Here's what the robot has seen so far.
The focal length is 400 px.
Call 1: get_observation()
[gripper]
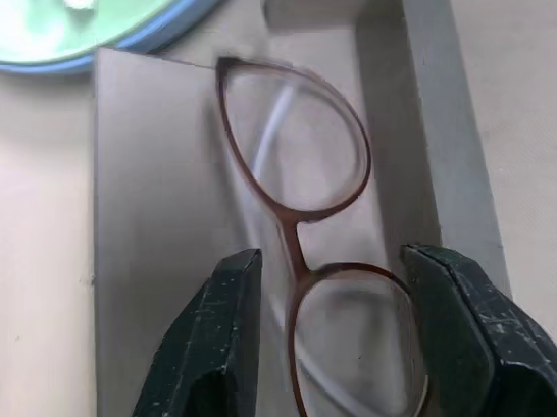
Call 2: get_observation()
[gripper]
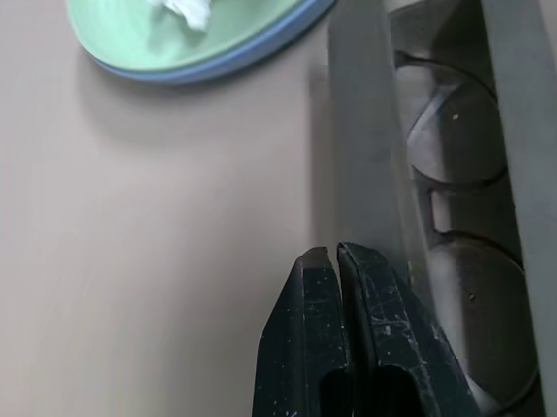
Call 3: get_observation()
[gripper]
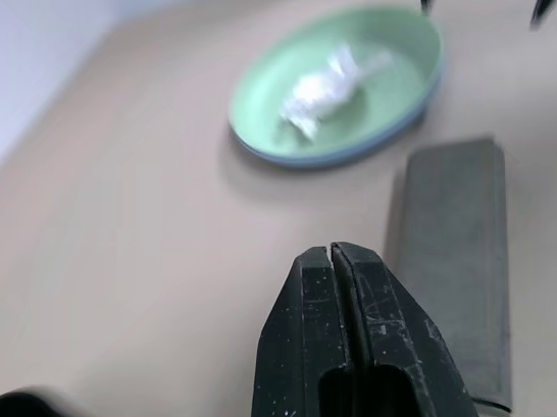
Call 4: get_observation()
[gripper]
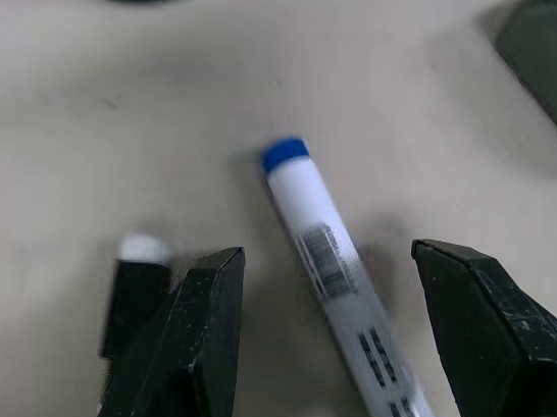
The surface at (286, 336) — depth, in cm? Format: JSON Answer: {"answer_cm": 10.6}
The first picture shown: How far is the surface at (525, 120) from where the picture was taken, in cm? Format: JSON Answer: {"answer_cm": 12.4}
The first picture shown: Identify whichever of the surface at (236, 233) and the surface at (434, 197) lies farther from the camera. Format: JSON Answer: {"answer": "surface at (236, 233)"}
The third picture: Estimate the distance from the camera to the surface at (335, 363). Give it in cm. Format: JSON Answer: {"answer_cm": 6.1}
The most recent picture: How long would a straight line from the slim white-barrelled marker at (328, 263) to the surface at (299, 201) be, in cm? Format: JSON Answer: {"answer_cm": 1.8}
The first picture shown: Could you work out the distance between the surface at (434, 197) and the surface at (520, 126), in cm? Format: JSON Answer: {"answer_cm": 4.4}
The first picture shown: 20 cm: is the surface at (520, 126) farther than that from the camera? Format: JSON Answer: {"answer": false}
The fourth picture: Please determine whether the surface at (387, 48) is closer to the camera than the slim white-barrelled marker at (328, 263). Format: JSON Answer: {"answer": false}
